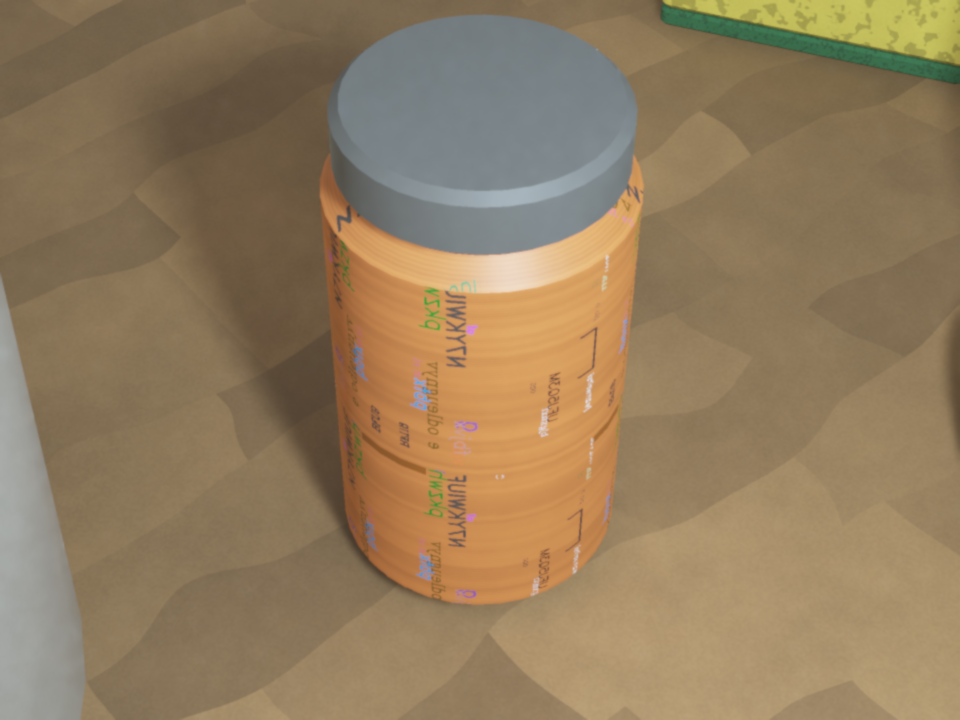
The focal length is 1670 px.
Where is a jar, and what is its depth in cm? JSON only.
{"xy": [480, 300], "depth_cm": 30.0}
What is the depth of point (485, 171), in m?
0.291
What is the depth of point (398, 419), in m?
0.330
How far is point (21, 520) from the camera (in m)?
0.298
